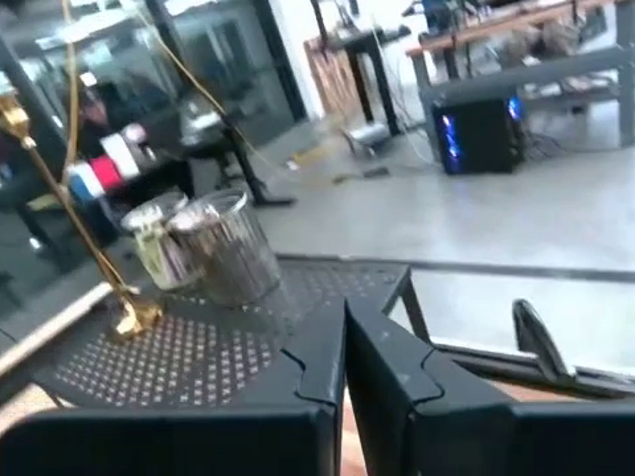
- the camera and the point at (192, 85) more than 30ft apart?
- No.
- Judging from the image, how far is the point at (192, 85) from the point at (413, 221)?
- Approximately 9.2ft.
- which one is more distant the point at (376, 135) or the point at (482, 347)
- The point at (376, 135).
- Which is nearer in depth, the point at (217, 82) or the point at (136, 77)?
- The point at (136, 77).
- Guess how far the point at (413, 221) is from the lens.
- Approximately 8.7ft.
